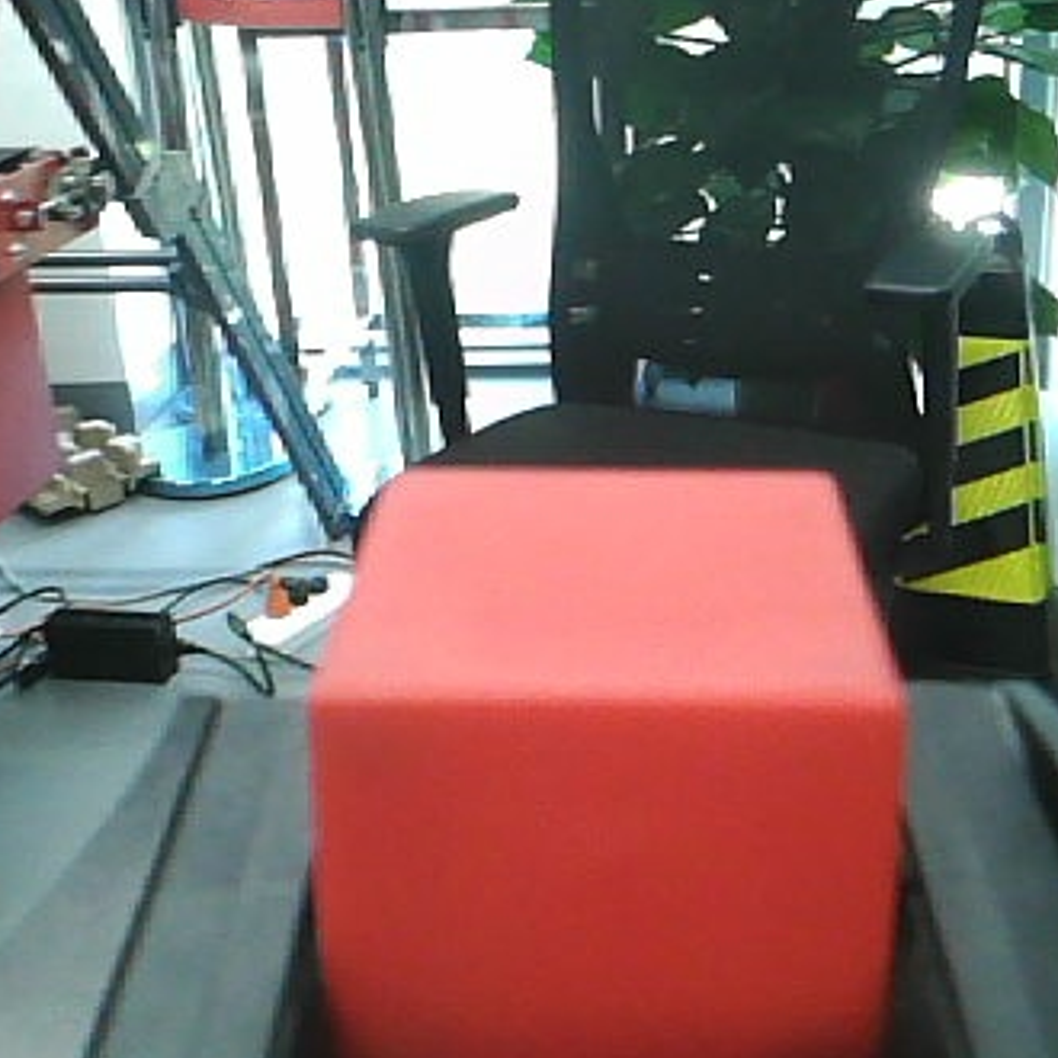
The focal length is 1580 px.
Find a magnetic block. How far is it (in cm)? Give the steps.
Pixel: (604, 815)
Edges: (314, 819), (904, 825)
Size in pixels = √((904 - 314)² + (825 - 819)²) = 590 px
Actual size ≈ 3.0 cm
Depth = focal length × actual size / size in pixels = 1580 × 3.0 / 590 = 8.0 cm
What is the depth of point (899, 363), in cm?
163.2
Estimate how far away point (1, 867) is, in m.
1.76
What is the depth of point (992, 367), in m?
1.84
